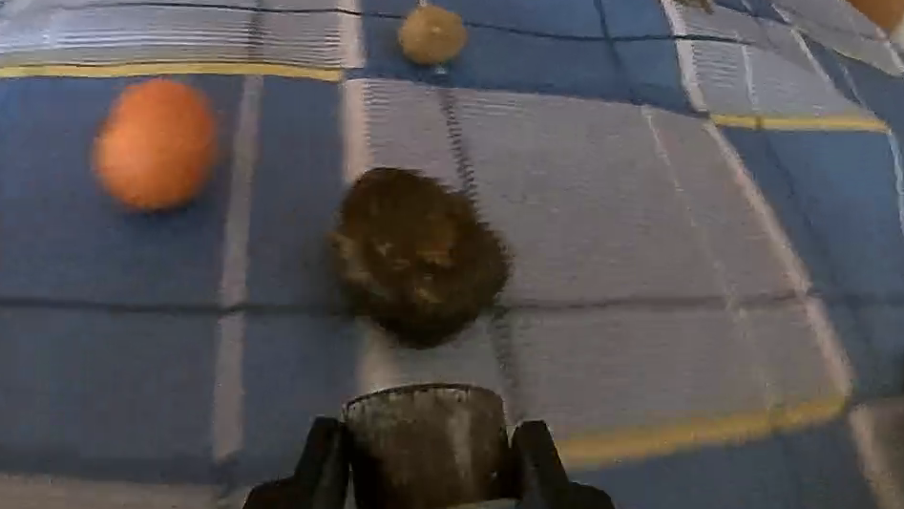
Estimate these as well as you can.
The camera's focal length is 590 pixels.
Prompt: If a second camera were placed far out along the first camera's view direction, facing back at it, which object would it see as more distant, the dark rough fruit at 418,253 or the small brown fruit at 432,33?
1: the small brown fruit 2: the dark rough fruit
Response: 2

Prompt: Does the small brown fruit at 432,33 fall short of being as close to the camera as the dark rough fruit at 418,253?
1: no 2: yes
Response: 2

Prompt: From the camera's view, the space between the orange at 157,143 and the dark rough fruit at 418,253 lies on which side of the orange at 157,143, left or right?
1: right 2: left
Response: 1

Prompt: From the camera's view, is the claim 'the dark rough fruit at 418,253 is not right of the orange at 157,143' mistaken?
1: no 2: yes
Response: 2

